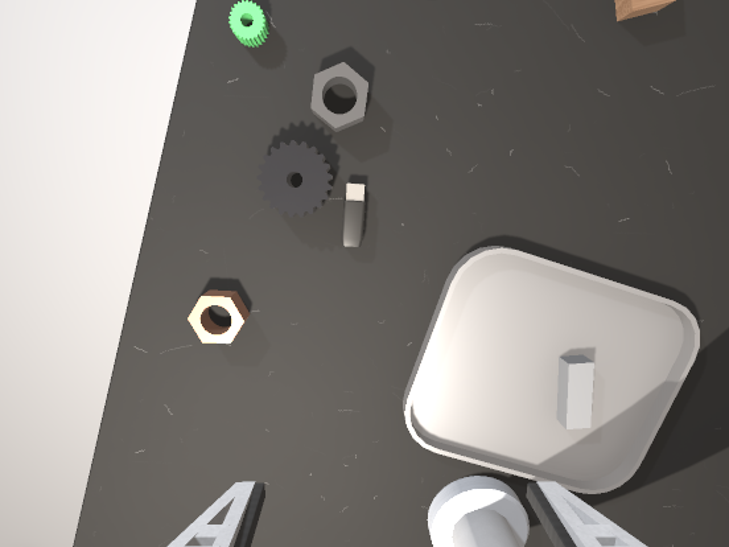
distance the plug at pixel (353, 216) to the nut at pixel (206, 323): 14.7 centimetres
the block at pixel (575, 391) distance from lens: 35.1 centimetres
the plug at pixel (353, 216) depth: 32.2 centimetres
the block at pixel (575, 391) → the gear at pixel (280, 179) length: 29.4 centimetres
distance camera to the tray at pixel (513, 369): 36.2 centimetres
